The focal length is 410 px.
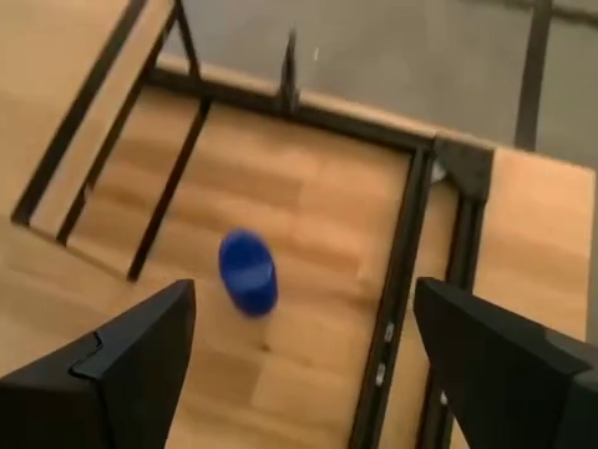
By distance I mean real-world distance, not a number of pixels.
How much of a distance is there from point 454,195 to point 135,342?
0.404 m

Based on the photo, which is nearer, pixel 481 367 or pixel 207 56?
pixel 481 367

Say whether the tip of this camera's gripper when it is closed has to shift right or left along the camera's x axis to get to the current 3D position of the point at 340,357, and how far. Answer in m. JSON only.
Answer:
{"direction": "right", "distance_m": 0.034}

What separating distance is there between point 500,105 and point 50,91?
1597 millimetres

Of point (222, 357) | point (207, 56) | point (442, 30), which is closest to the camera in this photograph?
point (222, 357)

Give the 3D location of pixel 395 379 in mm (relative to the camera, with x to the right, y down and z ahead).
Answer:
(86, 139, 364)

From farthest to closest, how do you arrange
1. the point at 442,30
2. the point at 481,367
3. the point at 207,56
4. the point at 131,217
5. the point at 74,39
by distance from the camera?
the point at 442,30 → the point at 207,56 → the point at 131,217 → the point at 74,39 → the point at 481,367

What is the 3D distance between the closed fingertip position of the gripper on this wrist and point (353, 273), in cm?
29.3

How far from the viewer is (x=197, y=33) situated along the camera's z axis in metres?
1.525

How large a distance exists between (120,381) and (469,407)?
6.9cm

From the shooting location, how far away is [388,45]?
1.575 m

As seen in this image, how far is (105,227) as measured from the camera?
392 millimetres

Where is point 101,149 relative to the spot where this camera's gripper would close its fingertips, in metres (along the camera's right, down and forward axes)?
(-0.131, -0.068, 0.141)

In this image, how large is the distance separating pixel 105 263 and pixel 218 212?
12.1 cm

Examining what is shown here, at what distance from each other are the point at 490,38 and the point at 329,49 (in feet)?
2.125

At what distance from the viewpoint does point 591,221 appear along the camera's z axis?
0.435 m

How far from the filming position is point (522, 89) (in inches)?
61.48

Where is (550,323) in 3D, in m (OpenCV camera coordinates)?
(0.236, 0.094, 0.392)

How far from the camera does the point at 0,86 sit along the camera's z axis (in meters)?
0.259

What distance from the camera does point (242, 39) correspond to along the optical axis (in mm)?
1530

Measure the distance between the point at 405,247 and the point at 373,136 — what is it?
0.411 ft

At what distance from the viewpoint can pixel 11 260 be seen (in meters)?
0.374

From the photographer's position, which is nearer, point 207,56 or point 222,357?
point 222,357

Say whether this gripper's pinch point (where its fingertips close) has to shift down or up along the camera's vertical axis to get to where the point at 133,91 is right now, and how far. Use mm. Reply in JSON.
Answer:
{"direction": "up", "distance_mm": 111}

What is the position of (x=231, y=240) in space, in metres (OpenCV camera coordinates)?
(-0.054, 0.012, 0.318)

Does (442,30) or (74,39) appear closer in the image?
(74,39)

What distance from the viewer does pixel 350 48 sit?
61.28 inches
